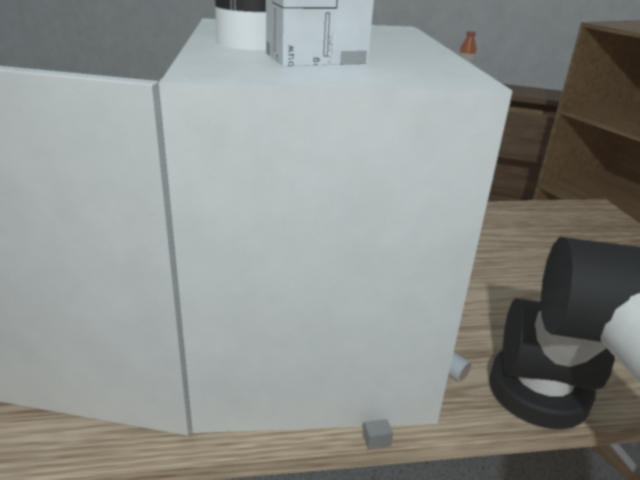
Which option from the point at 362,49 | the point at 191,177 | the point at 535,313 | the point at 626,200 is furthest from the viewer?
the point at 626,200

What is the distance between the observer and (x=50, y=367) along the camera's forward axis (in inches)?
26.12

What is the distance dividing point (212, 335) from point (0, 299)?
24.9cm

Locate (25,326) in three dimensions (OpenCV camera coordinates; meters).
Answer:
(-0.346, 0.102, 0.636)

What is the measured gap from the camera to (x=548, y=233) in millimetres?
1211

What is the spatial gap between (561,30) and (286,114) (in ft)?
8.884

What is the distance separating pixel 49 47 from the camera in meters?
3.656

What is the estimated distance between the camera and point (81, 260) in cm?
57.2

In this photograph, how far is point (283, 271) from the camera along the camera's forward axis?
0.579m

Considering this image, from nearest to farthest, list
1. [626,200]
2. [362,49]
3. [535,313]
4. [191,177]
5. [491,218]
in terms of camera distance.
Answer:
[191,177] < [362,49] < [535,313] < [491,218] < [626,200]

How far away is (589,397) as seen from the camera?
729 mm

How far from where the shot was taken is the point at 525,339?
0.689m

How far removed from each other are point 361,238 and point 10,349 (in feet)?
1.484

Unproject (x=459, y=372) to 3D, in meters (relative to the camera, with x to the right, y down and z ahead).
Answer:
(0.200, 0.190, 0.774)

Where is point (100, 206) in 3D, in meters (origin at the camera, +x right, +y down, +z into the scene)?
(-0.217, -0.033, 0.534)

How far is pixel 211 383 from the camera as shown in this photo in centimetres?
64.9

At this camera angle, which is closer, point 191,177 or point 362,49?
point 191,177

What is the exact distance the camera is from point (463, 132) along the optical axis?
51.8 centimetres

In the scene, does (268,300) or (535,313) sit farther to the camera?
(535,313)

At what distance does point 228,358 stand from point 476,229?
0.317 metres

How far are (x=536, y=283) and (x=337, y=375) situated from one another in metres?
0.544

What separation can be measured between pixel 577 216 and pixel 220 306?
3.335ft
